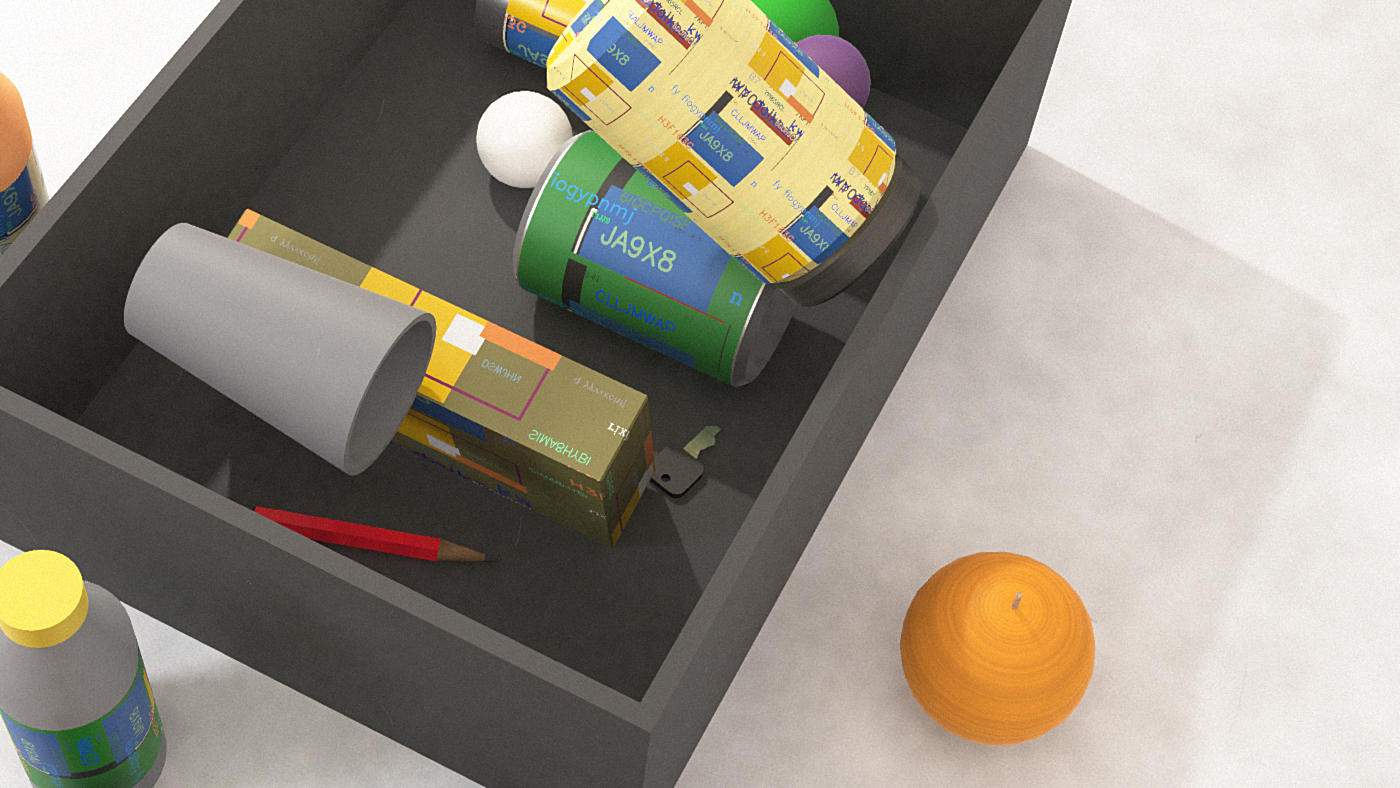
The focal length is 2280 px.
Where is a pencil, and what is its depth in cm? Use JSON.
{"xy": [371, 537], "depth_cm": 91.6}
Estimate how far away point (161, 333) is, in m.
0.834
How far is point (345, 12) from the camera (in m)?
1.020
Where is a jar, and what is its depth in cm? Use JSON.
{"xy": [740, 136], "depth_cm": 84.5}
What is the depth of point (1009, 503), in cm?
96.1
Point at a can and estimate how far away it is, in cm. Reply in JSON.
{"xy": [643, 266], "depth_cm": 93.1}
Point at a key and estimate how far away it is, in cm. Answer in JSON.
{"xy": [683, 463], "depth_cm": 95.2}
